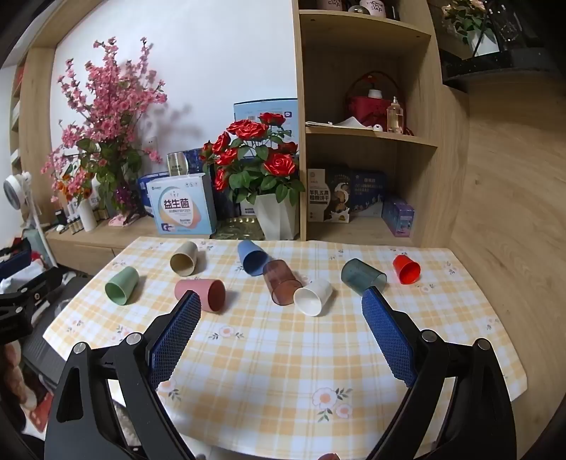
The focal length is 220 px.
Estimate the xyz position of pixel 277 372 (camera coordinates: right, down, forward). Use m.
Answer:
(-0.002, 0.233, 0.321)

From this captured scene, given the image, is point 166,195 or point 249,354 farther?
point 166,195

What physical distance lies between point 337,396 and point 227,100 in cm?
109.7

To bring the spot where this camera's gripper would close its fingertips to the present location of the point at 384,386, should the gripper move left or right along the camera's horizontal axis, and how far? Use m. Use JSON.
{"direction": "right", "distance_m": 0.173}

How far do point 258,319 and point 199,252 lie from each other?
350mm

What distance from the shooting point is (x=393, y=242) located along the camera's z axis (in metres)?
0.723

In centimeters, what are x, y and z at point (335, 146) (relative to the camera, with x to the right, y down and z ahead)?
(24.6, -38.5, 87.5)

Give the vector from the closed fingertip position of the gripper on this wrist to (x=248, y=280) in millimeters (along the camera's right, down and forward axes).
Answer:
(-79, 80, 421)

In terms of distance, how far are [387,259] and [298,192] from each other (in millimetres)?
333

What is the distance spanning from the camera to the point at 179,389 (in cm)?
27.7

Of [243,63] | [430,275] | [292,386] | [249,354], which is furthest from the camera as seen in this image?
[243,63]

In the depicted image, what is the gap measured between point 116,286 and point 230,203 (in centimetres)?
59.5

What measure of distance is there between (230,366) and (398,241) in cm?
69.7

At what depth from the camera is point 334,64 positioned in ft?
2.271

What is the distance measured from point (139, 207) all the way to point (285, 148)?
0.916 m

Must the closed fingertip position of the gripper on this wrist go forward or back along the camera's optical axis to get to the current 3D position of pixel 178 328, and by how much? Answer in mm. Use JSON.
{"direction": "back", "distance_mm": 46}

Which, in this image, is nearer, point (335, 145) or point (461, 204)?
point (461, 204)

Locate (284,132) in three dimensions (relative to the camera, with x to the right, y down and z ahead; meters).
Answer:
(0.015, -0.306, 0.603)

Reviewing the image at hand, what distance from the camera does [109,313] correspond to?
1.353 feet

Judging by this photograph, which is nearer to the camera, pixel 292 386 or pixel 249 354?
pixel 292 386

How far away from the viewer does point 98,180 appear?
92.0 cm

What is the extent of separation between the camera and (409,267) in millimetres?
499

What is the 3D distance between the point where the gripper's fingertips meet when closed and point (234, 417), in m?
0.275

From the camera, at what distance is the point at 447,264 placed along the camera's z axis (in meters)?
0.543

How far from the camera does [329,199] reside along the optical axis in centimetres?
84.5

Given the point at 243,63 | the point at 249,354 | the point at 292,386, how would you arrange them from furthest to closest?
the point at 243,63
the point at 249,354
the point at 292,386

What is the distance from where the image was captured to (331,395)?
0.272 meters
